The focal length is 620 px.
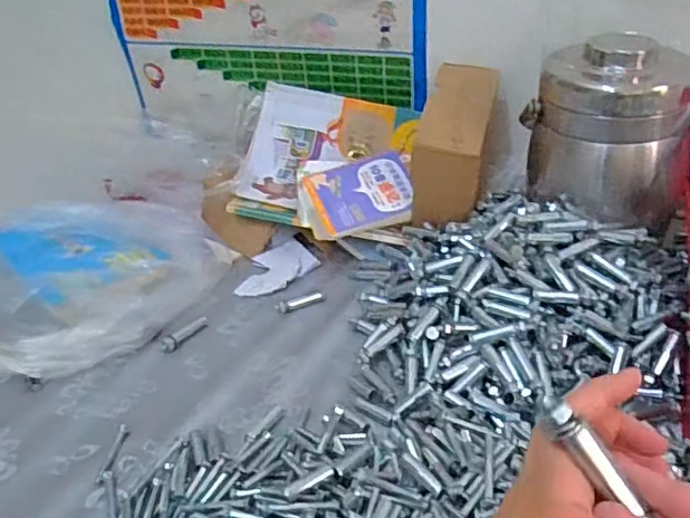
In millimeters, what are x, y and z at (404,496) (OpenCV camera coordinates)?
(43, 169, 444)

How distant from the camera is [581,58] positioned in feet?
2.006

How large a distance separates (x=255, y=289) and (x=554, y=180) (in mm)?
350

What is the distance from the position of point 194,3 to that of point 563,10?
1.654ft

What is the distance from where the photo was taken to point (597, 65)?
0.594 metres

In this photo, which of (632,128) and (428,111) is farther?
(428,111)

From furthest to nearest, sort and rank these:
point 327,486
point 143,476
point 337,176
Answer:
point 337,176 > point 143,476 > point 327,486

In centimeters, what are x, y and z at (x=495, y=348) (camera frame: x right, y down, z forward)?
(13.3, 8.0, 54.8)

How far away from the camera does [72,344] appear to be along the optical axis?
634 mm

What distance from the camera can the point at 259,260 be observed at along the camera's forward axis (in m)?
0.760

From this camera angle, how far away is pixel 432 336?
0.587 m

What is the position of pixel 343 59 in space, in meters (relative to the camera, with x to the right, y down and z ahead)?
(-0.002, -0.274, 0.857)

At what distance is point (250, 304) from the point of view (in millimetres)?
703

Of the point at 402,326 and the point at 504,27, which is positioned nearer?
the point at 402,326

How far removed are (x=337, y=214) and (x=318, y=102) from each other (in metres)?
0.204

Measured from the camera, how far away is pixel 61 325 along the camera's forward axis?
0.674 m

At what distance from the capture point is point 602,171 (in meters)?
0.627

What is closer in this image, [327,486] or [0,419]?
[327,486]

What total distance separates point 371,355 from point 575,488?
380mm

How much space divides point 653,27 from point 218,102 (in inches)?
24.16

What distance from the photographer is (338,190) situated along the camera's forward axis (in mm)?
737

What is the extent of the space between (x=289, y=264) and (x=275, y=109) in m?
0.230

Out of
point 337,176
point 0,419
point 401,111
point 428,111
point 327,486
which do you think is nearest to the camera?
point 327,486
